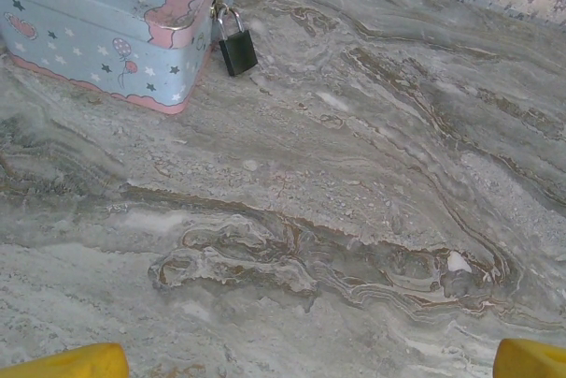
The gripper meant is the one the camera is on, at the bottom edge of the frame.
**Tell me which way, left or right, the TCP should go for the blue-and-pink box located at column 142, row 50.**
left

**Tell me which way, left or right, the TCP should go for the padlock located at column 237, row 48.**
left

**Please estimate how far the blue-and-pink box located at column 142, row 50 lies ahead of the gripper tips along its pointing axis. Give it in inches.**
7.3 in

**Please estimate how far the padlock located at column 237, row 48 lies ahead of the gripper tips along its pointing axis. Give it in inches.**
10.6 in

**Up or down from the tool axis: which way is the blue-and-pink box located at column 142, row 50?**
up

